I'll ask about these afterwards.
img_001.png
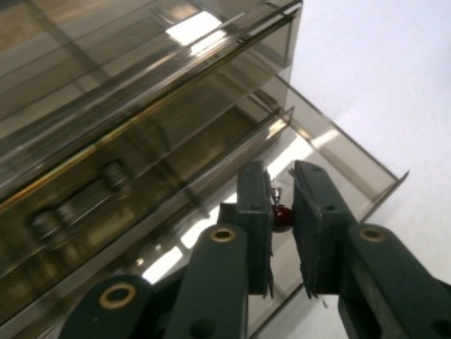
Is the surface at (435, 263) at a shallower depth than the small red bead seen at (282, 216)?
No.
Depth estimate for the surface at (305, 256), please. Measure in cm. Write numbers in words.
Nine centimetres.
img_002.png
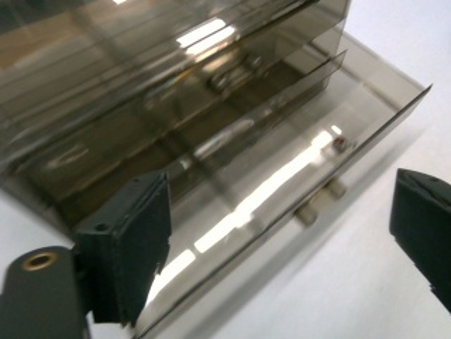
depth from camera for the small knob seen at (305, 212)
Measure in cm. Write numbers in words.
Sixteen centimetres.
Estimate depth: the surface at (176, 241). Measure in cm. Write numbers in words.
Twenty-one centimetres.
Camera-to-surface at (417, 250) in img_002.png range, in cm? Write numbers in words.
Eight centimetres.
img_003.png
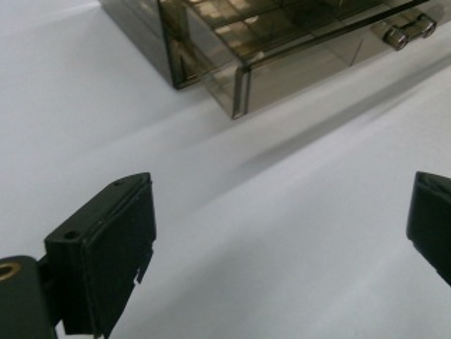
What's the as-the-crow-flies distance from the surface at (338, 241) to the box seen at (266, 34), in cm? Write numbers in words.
Sixteen centimetres.
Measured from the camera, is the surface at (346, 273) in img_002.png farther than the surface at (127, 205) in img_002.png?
Yes.
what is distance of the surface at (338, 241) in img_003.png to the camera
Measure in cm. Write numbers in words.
Fourteen centimetres.
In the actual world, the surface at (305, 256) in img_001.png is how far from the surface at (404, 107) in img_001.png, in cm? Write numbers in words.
Twenty centimetres.
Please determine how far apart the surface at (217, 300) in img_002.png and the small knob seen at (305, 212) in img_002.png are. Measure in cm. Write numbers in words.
Eight centimetres.
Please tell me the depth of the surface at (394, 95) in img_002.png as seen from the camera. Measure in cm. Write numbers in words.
Twenty-one centimetres.
